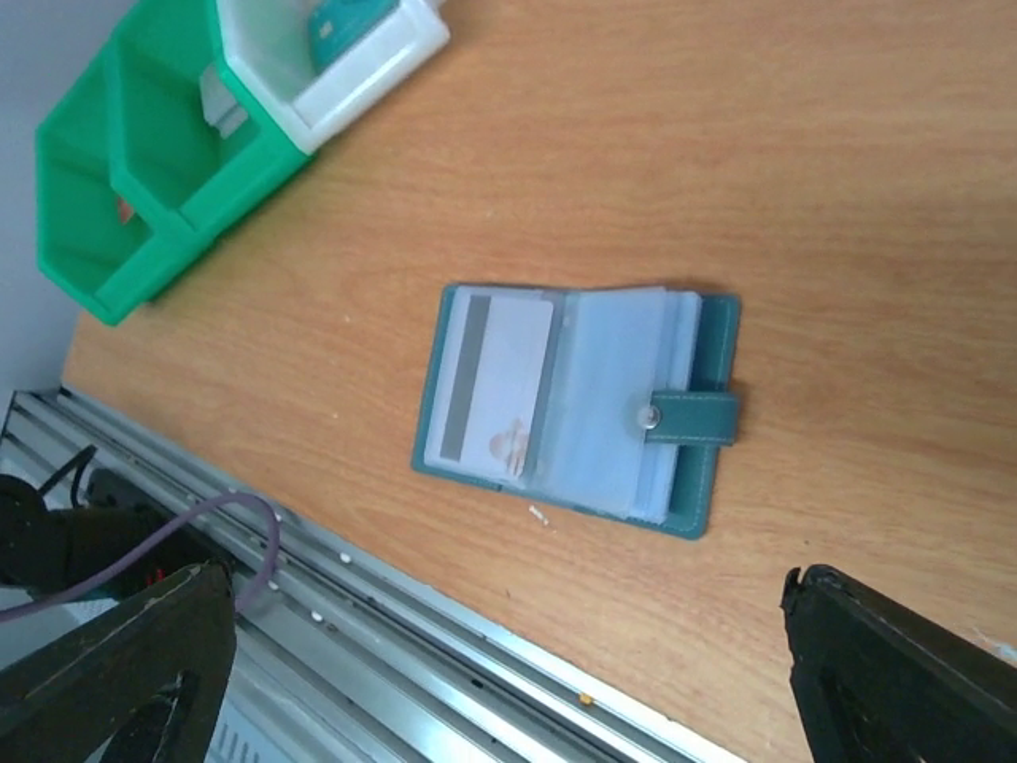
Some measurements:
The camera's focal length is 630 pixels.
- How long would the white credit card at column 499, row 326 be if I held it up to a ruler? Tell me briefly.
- Roughly 9.3 centimeters.
